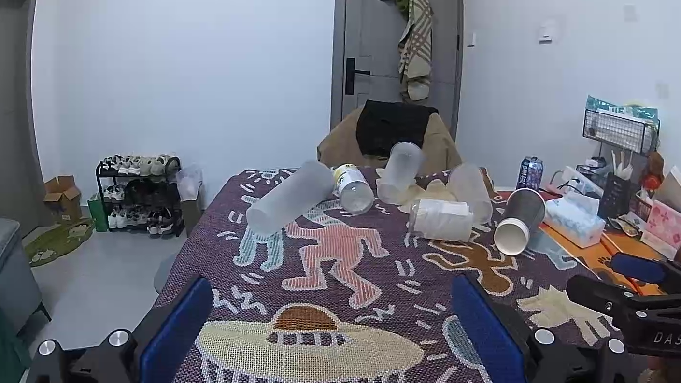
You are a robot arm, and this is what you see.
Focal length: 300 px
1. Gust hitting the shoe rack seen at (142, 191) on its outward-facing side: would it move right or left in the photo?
right
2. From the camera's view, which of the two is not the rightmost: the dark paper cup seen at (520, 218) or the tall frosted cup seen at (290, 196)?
the tall frosted cup
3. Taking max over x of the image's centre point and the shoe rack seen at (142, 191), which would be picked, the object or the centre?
the centre
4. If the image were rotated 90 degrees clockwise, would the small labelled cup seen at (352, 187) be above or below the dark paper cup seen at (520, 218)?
above
